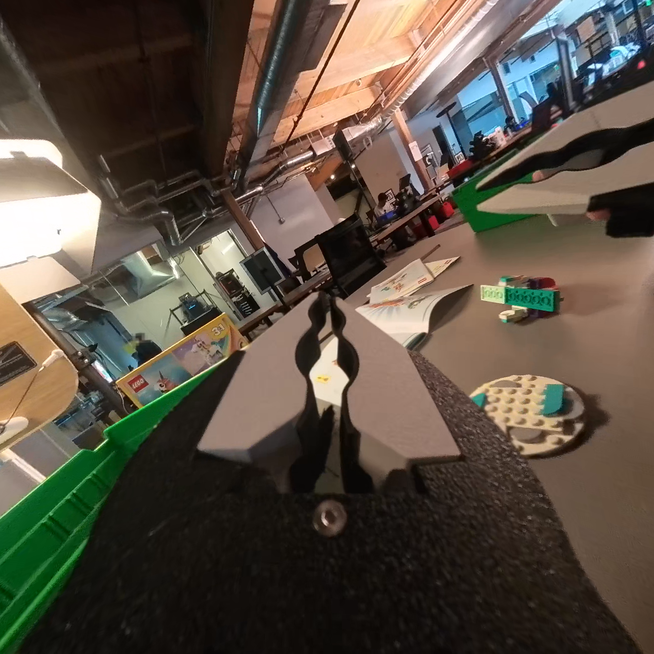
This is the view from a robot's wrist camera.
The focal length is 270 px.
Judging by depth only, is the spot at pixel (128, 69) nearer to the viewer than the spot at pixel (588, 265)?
no
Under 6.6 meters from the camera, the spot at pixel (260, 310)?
yes
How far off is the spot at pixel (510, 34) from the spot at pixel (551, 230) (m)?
7.17 meters
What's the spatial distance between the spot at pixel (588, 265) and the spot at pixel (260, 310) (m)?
2.67 meters
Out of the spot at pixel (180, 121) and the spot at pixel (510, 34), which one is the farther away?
the spot at pixel (510, 34)
